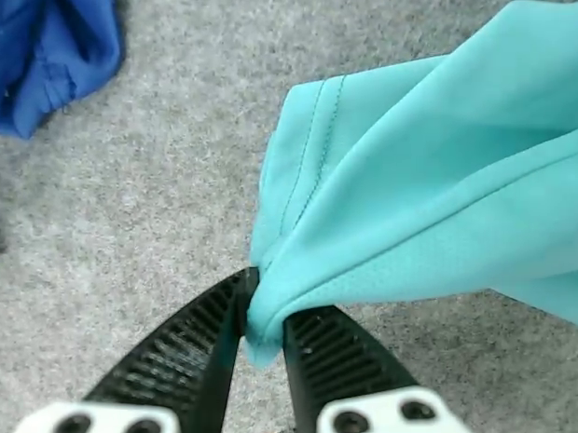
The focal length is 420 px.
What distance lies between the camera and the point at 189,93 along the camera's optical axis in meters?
0.15

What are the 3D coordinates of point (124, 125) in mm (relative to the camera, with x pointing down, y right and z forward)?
(-34, -61, 157)

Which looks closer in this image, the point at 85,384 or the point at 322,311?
the point at 322,311

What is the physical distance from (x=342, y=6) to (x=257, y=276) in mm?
94

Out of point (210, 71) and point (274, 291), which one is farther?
point (210, 71)

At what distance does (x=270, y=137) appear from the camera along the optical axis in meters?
0.15

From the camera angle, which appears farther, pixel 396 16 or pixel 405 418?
pixel 396 16

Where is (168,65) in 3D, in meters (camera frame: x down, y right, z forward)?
(-0.054, -0.043, 0.150)

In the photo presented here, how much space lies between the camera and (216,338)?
0.320ft

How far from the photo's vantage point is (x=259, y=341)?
0.390 ft

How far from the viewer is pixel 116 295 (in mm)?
180

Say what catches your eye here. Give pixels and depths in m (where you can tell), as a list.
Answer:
- teal shirt (413, 207)
- blue shirt (49, 48): 0.137 m

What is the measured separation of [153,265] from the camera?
6.90 inches

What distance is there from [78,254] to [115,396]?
0.11 m

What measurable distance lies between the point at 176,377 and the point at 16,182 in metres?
0.13

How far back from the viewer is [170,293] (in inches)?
7.06

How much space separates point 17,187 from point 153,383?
4.87 inches

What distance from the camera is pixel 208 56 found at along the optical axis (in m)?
0.15
